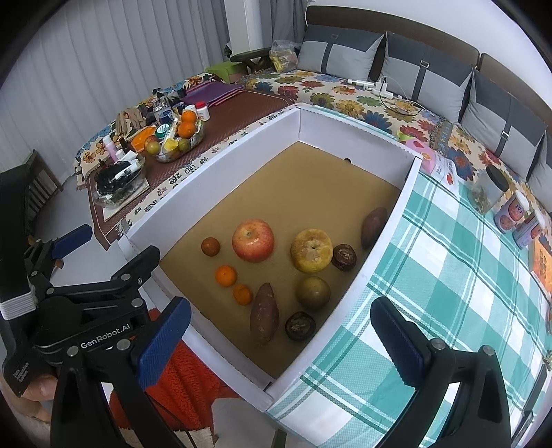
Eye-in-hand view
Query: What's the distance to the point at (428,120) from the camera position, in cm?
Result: ~75.8cm.
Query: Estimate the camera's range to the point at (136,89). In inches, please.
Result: ~67.1in.
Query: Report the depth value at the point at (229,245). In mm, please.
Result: ~363mm.
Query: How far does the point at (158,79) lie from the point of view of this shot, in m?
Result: ~1.806m.
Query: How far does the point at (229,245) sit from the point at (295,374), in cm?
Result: ~24.5cm.
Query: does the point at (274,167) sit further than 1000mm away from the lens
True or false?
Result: False.
